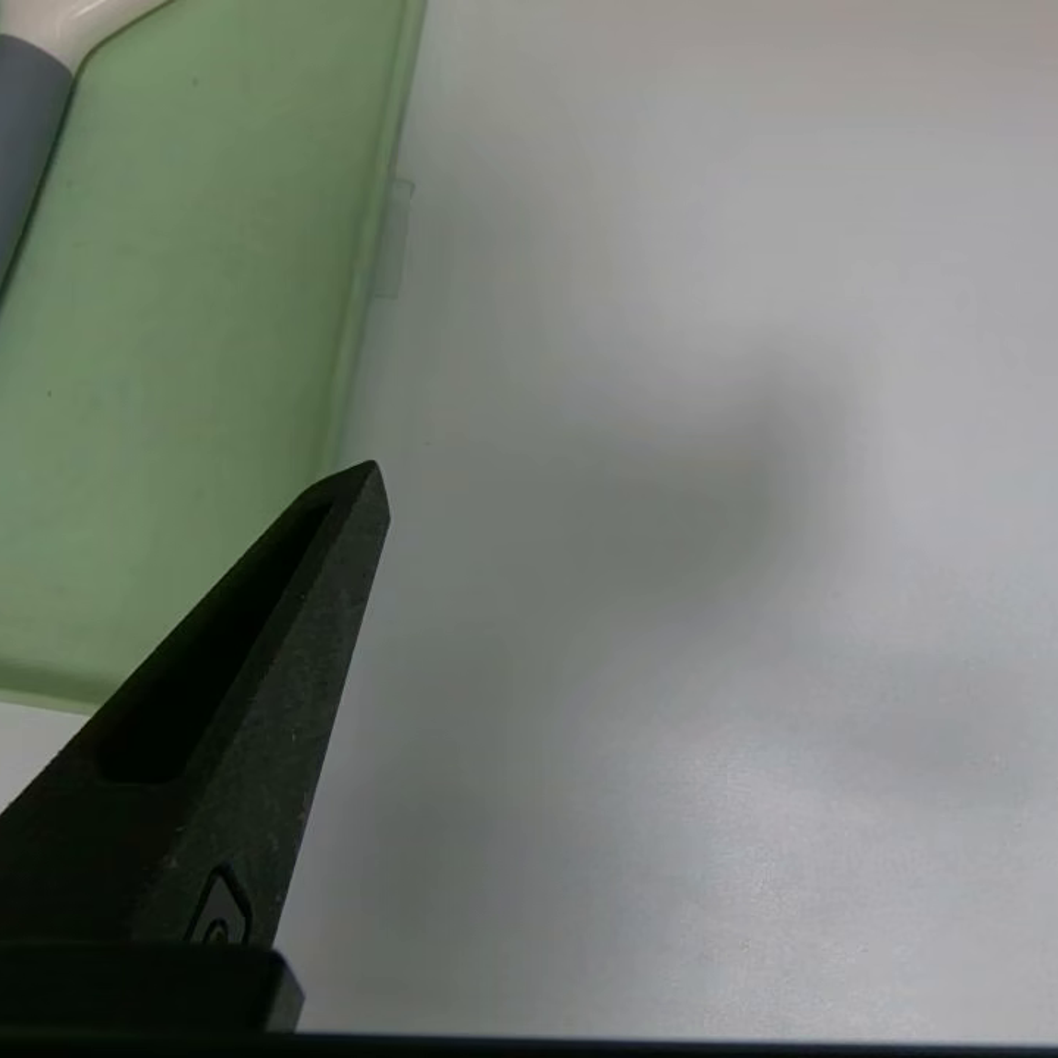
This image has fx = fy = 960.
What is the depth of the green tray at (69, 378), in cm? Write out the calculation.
Physical size ≈ 14.8 cm
Endpoints: (69, 112), (69, 709)
Size in the image = 709 − 112 = 597 px
Distance from the camera = focal length × physical size ÷ size in the image = 960 × 14.8 ÷ 597 = 23.8 cm
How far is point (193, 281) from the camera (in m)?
0.24
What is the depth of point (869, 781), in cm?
23.3
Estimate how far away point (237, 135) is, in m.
0.24
